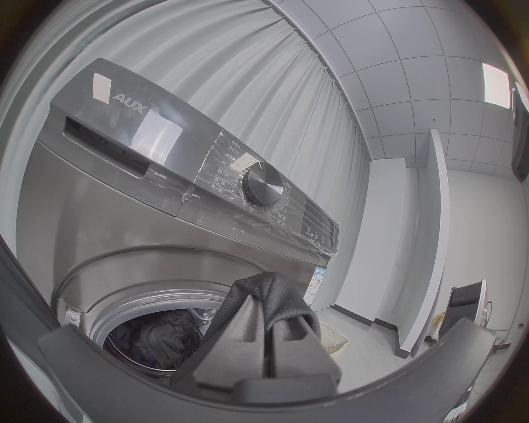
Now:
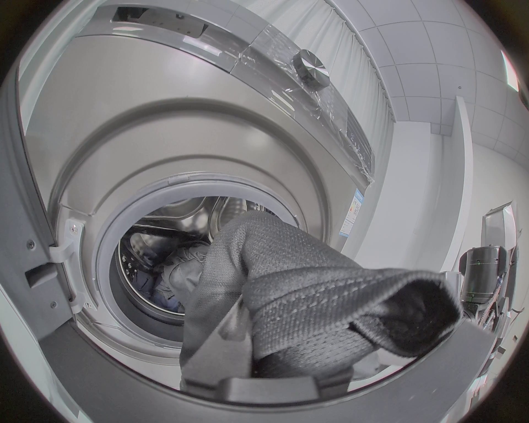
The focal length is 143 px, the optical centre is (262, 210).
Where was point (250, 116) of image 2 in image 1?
[199, 248]
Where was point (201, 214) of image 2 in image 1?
hidden
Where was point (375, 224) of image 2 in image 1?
[355, 262]
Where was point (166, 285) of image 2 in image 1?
[143, 343]
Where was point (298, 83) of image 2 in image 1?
[245, 208]
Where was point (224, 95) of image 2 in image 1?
[174, 236]
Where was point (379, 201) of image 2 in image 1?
[359, 240]
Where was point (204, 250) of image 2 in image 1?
[177, 312]
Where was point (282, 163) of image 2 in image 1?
[233, 275]
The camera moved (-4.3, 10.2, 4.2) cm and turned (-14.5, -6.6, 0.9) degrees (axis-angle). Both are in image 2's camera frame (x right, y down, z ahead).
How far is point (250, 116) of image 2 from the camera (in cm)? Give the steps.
Same point in image 1: (199, 248)
Lens distortion: too large to triangulate
Depth ~ 13.1 cm
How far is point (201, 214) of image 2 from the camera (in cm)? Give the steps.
Same point in image 1: hidden, so can't triangulate
Depth ~ 41.0 cm
